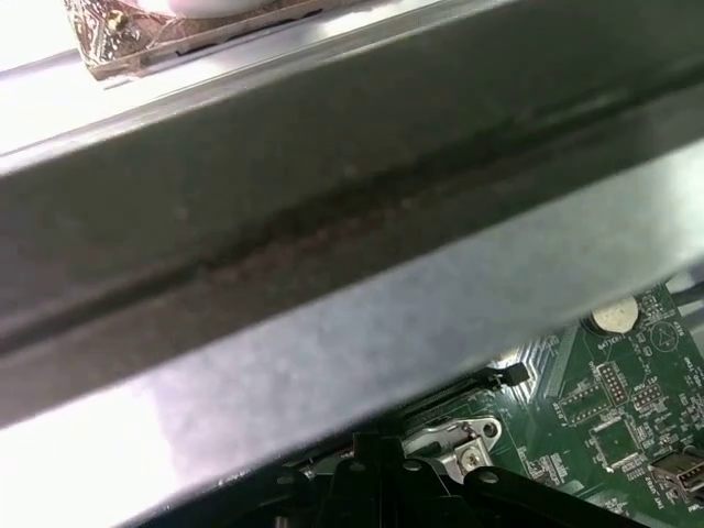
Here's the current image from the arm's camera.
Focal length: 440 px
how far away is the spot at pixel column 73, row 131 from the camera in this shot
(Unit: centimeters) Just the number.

19.8

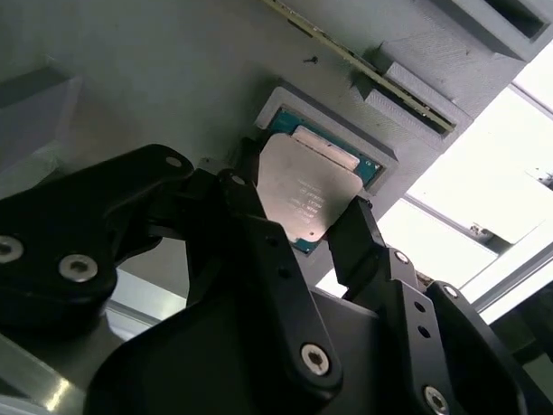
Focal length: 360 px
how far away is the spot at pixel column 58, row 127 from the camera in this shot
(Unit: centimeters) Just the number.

14.9

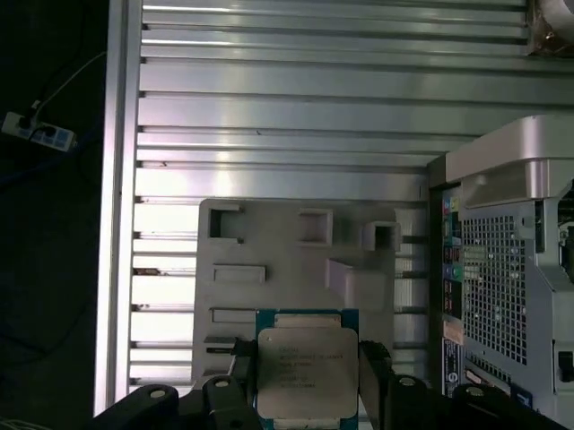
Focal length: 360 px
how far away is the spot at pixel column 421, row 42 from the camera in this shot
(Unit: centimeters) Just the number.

41.4

